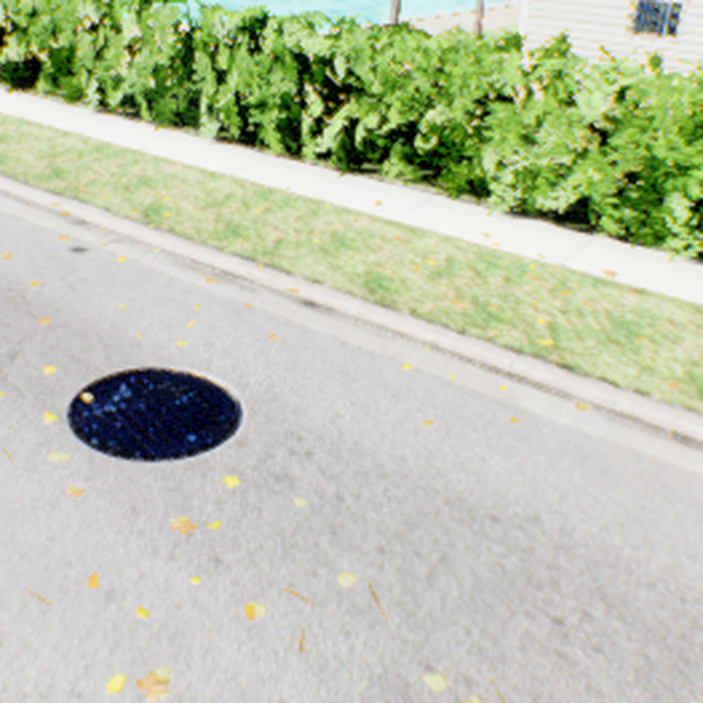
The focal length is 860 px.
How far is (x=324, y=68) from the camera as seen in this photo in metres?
11.0

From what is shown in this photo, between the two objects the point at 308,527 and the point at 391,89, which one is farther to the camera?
the point at 391,89

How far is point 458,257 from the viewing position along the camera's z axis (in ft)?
27.0

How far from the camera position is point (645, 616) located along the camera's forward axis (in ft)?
15.0

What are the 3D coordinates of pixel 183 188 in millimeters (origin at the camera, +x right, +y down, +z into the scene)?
(-1940, -1868, 9388)

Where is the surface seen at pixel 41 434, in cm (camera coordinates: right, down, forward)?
(-195, 50, 522)

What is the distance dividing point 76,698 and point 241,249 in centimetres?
490

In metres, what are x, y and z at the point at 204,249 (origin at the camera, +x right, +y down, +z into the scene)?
(-1.41, -0.97, 7.84)

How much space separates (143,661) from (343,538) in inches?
50.7

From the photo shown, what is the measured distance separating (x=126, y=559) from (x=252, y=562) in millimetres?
639

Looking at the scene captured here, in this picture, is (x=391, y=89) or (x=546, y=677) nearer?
(x=546, y=677)

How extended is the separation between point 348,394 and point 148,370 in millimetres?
1431

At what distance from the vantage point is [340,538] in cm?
475

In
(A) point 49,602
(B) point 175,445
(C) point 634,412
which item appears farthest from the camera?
(C) point 634,412

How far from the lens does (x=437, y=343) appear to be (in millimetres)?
6784

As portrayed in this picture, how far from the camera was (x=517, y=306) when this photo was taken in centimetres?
738

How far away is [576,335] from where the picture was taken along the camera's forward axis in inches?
275

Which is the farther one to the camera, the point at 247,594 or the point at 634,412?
the point at 634,412

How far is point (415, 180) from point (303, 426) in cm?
583

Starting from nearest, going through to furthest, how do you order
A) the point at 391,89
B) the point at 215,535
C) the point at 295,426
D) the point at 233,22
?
the point at 215,535 → the point at 295,426 → the point at 391,89 → the point at 233,22

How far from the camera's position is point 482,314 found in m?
7.18

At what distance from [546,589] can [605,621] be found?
0.29 meters

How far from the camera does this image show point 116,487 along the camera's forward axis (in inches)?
192
